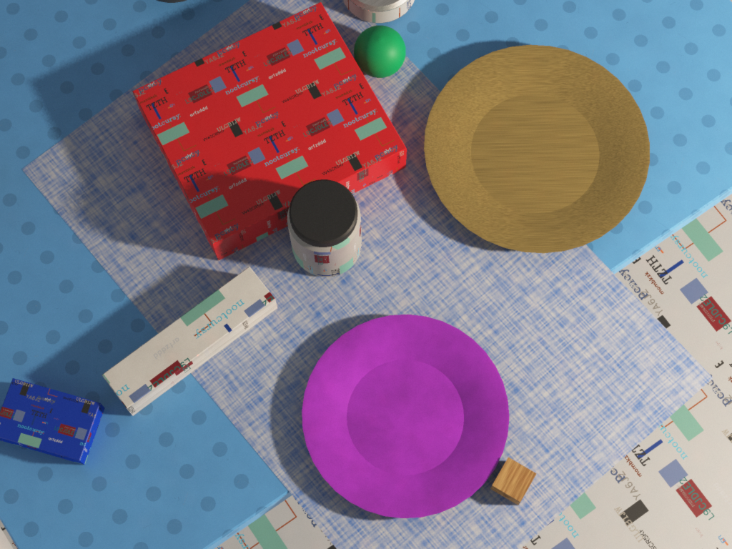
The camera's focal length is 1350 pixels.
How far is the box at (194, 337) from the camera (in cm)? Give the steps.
Real size: about 18.4 cm
Edge pixels: (117, 395), (265, 285)
Size in pixels = sqrt((265 - 117)^2 + (395 - 285)^2) = 184 px
Depth = focal length * real size / size in pixels = 1350 * 18.4 / 184 = 135.0 cm
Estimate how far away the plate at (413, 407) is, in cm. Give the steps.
Real size: about 20.8 cm
Edge pixels: (333, 488), (477, 343)
Size in pixels = sqrt((477 - 333)^2 + (488 - 343)^2) = 204 px
Depth = focal length * real size / size in pixels = 1350 * 20.8 / 204 = 137.6 cm
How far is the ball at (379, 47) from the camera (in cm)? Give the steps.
Real size: about 5.5 cm
Edge pixels: (379, 25), (379, 77)
Size in pixels = 77 - 25 = 52 px
Depth = focal length * real size / size in pixels = 1350 * 5.5 / 52 = 142.8 cm
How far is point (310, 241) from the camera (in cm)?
132.7
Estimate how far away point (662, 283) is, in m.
2.111
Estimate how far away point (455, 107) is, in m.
1.467
